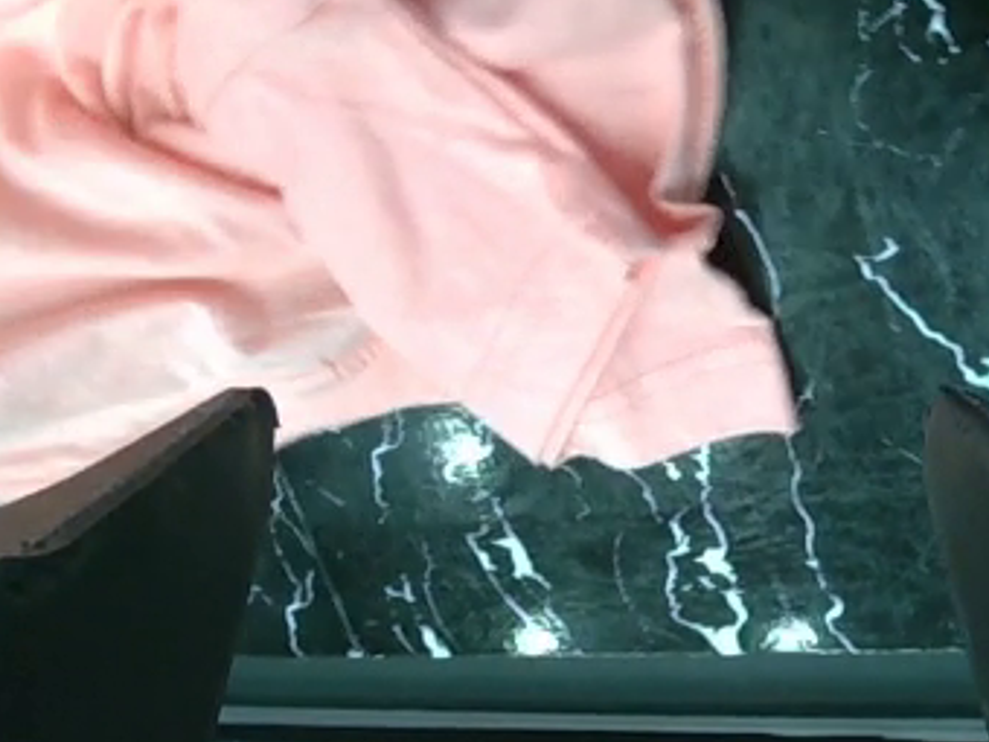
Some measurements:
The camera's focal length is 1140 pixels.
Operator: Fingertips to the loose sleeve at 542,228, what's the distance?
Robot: 4.8 inches
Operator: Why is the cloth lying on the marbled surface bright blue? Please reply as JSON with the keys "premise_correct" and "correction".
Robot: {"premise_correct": false, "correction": "The cloth is pale pink, not bright blue."}
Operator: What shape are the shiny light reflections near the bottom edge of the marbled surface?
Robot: They are roughly round, blurry spots.
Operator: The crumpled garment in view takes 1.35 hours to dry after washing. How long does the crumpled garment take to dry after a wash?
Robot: 1.35 hours
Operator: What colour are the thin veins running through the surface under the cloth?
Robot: The veins are white, with a slight bluish tint.
